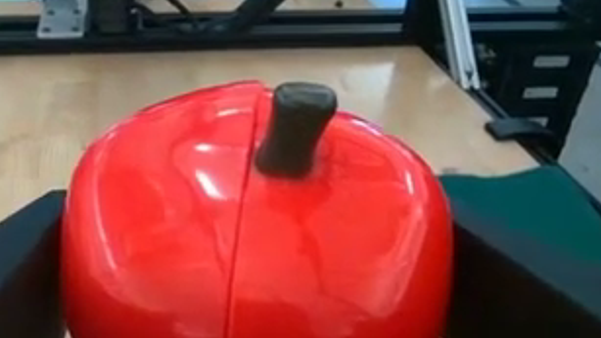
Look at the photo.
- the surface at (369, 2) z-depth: 0.884m
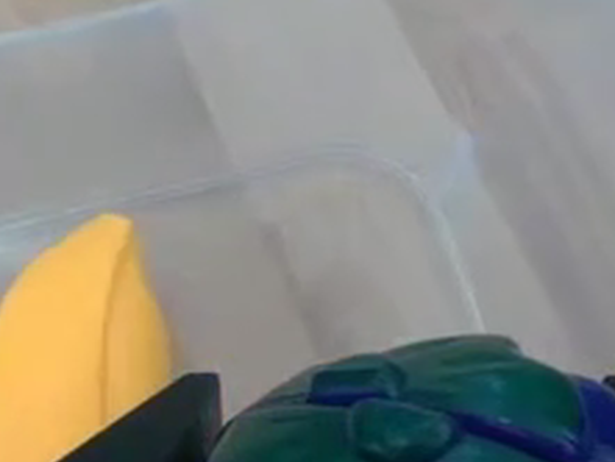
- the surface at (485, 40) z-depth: 0.197m
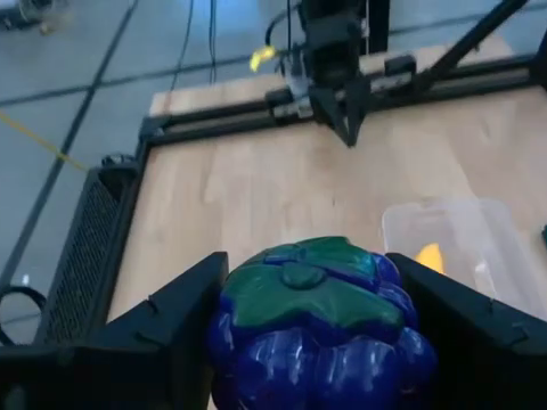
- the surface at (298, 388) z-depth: 0.060m
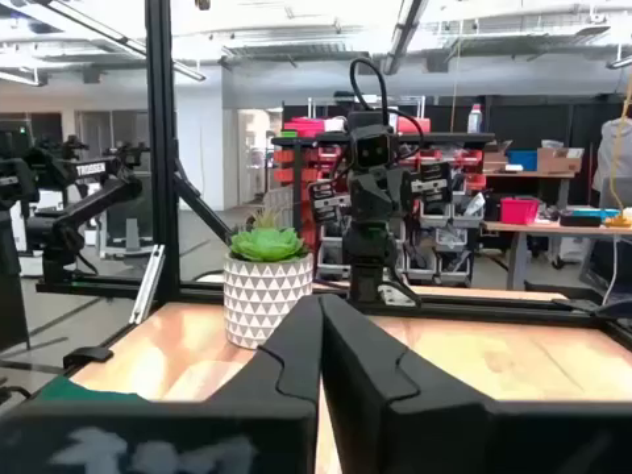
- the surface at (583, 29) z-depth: 4.480m
